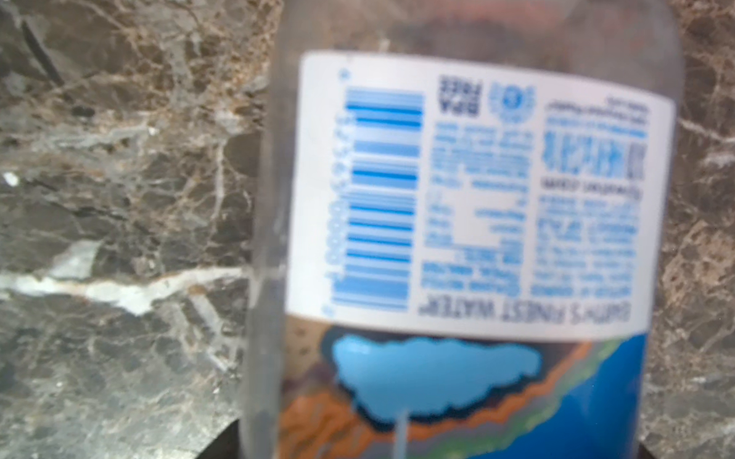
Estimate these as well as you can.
**Question:** Could you estimate how far the point at (153,421) is from the camera (cm)? Roughly is fine.
**Answer:** 12

**Question:** The point at (573,185) closer than 7 centimeters to the lens? Write 1 for yes and 0 for no.
**Answer:** 1

**Question:** I'm wondering how far the point at (153,421) is from the point at (573,185). Give it in cm. Roughly is fine.
**Answer:** 12

**Question:** What depth would a depth sensor at the camera report for the point at (50,147) (cm)? Roughly is fine.
**Answer:** 12

